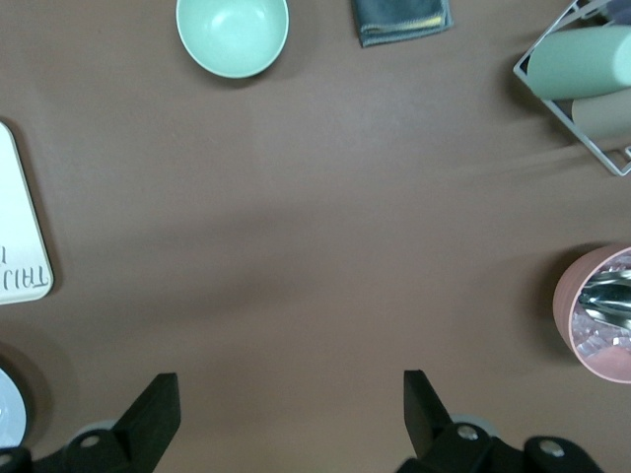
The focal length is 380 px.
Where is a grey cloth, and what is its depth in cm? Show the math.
Position in the image: (403, 20)
Edges: (356, 23), (452, 23)
Size in pixels = 452 - 356 = 96 px
Actual size: about 12.9 cm
Distance = focal length * actual size / size in pixels = 380 * 12.9 / 96 = 51.1 cm
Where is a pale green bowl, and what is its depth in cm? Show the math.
Position in the image: (233, 33)
Edges: (180, 39), (286, 39)
Size in pixels = 286 - 180 = 106 px
Actual size: about 12.9 cm
Distance = focal length * actual size / size in pixels = 380 * 12.9 / 106 = 46.2 cm
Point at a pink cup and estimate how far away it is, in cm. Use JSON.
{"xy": [598, 309], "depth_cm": 53.5}
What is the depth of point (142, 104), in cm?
52.4
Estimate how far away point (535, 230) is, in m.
0.568
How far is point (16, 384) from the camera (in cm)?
60.1
